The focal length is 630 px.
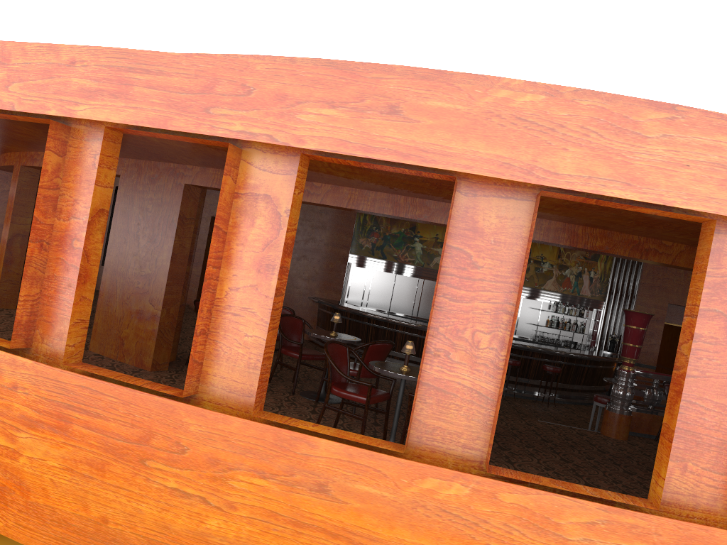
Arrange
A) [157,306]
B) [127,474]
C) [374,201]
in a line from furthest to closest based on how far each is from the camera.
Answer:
[157,306] → [374,201] → [127,474]

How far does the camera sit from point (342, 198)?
19.9 feet

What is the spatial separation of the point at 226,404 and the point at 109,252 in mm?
4304

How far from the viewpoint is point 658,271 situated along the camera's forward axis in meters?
14.8

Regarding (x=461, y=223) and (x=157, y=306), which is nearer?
(x=461, y=223)

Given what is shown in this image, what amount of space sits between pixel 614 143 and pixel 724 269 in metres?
0.88

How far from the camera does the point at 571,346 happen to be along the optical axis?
15040 mm

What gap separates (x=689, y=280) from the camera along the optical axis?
48.1ft

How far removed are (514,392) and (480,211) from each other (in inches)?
358

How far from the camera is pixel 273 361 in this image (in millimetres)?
8824

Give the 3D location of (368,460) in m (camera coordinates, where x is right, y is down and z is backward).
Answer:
(0.02, 0.91, -3.20)

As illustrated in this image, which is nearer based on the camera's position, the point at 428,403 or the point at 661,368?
the point at 428,403

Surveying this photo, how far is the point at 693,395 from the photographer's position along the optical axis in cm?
320

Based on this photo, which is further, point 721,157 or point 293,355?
point 293,355

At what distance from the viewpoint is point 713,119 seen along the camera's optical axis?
569cm

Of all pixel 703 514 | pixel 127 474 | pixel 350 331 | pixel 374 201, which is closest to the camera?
pixel 703 514

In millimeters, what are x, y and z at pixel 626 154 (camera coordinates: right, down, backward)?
(1264, -610, -3026)

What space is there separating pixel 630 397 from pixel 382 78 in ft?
20.5

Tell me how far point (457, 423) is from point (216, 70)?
2316mm

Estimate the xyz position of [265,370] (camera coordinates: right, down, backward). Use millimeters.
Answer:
(-540, 488, -3457)

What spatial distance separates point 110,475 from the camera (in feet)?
11.6

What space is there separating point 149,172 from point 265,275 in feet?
13.3

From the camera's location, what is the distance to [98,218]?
12.5 ft
